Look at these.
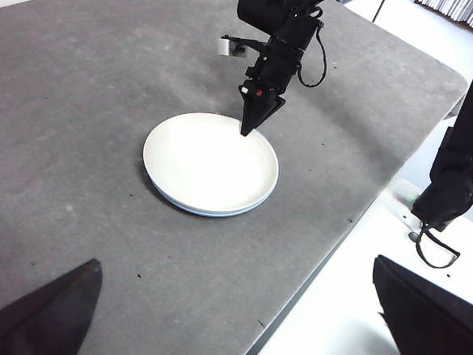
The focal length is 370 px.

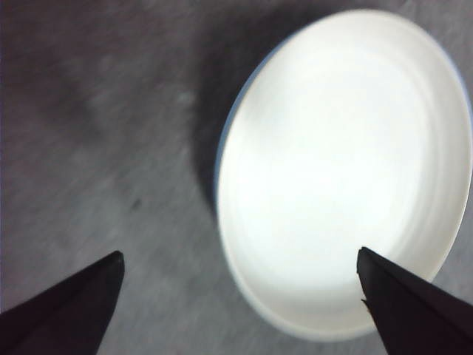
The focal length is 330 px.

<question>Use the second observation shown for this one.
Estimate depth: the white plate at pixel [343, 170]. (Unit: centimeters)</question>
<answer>Approximately 22.9 cm.</answer>
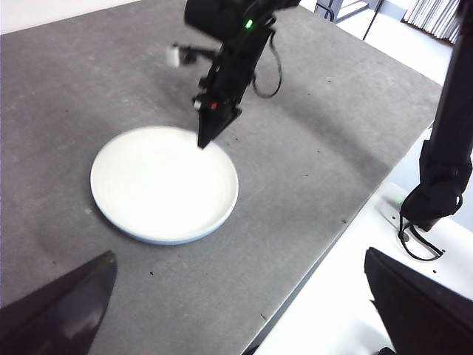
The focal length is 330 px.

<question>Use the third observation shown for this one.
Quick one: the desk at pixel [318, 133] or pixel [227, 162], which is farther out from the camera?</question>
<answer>It would be the desk at pixel [318, 133].</answer>
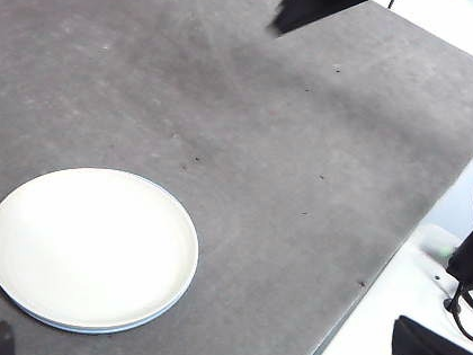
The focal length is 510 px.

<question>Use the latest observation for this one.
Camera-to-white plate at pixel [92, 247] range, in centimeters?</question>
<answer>The white plate at pixel [92, 247] sits about 52.2 cm away.</answer>
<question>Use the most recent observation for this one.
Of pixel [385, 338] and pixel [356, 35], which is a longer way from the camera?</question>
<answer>Pixel [356, 35] is further away.</answer>
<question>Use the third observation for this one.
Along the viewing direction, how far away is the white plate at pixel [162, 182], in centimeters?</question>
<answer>About 54.2 cm from the camera.</answer>
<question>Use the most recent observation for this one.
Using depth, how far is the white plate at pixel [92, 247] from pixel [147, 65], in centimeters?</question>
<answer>Around 34.2 cm.</answer>
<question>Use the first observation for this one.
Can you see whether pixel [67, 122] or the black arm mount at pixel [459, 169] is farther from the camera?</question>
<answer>Pixel [67, 122] is further.</answer>
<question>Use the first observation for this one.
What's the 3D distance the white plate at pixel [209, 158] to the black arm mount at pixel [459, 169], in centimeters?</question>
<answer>Roughly 35.6 cm.</answer>
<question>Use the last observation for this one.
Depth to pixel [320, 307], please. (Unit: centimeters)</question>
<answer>Somewhere near 54.0 cm.</answer>
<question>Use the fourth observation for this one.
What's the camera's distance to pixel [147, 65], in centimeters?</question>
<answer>Estimated at 76.6 cm.</answer>
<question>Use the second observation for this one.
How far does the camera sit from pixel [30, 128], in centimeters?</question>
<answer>Maybe 17.0 cm.</answer>
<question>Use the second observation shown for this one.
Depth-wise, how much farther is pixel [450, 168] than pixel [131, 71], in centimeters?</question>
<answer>6.9 cm farther.</answer>
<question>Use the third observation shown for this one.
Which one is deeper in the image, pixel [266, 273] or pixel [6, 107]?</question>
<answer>It would be pixel [6, 107].</answer>
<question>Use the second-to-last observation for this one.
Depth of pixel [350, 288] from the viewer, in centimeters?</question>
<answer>That's 49.5 cm.</answer>
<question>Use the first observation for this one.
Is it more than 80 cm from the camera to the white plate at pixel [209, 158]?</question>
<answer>no</answer>
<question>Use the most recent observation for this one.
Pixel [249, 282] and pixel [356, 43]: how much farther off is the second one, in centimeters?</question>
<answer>by 40.4 cm</answer>
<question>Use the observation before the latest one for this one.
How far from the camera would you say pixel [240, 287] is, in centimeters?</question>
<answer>I'd say 46.3 cm.</answer>
